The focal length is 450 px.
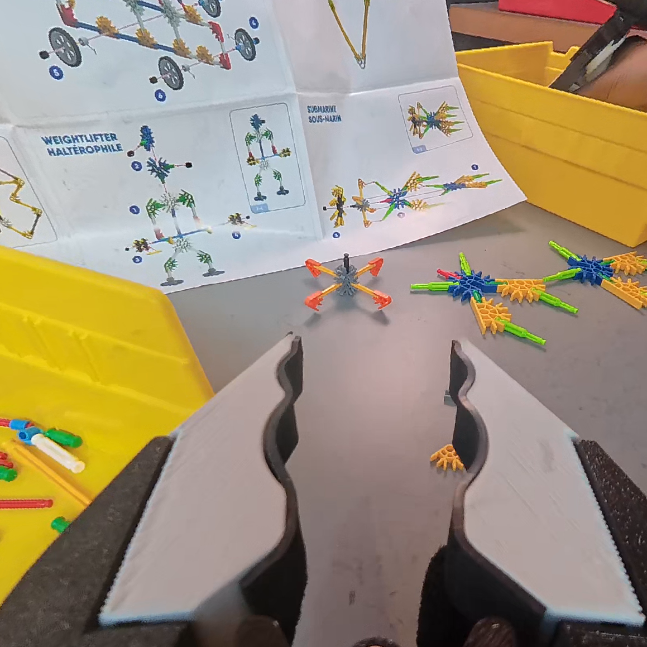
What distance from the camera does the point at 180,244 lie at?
389 mm

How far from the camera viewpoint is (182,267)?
38.0 cm

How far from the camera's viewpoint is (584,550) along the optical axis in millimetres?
61

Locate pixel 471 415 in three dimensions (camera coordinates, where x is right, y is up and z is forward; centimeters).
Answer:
(3.4, -2.1, 9.6)

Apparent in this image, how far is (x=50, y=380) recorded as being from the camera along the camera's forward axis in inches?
8.65

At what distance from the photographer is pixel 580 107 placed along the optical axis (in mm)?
379

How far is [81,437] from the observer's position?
237 millimetres

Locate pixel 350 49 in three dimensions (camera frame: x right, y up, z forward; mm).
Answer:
(29, 223, 419)

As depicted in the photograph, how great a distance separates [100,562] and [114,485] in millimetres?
17

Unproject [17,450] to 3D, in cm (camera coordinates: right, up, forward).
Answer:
(-14.4, -6.5, 23.1)

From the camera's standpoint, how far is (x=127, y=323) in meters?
0.17

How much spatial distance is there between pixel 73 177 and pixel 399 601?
344 millimetres

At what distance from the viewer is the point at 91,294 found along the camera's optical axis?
0.575 feet

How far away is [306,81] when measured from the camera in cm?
39.4
